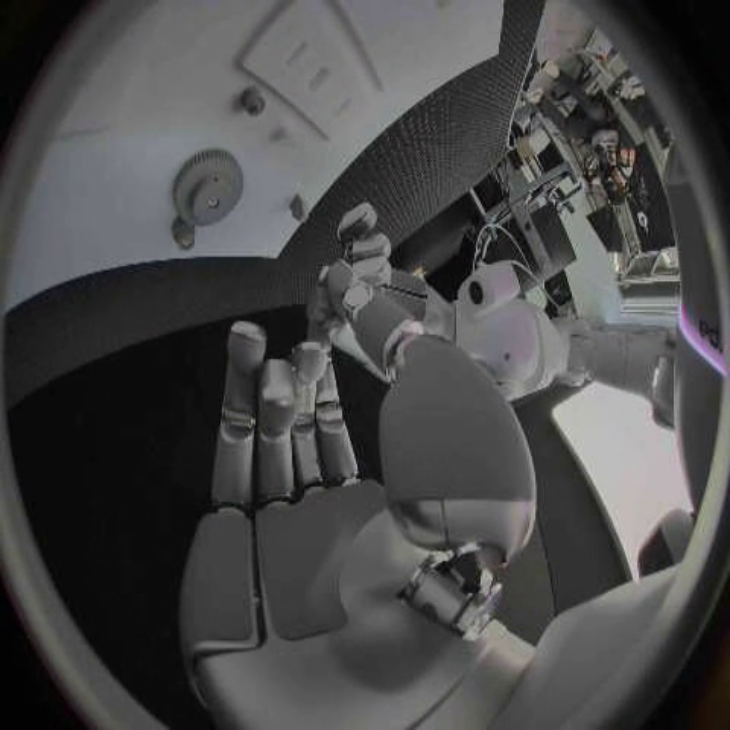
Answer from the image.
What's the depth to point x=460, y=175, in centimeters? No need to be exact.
About 37 centimeters.

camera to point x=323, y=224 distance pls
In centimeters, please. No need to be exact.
About 30 centimeters.

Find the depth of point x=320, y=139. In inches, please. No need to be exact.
About 6 inches.

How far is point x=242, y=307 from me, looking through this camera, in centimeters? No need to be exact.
About 36 centimeters.

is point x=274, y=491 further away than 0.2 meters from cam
No.

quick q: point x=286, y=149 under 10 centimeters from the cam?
No.

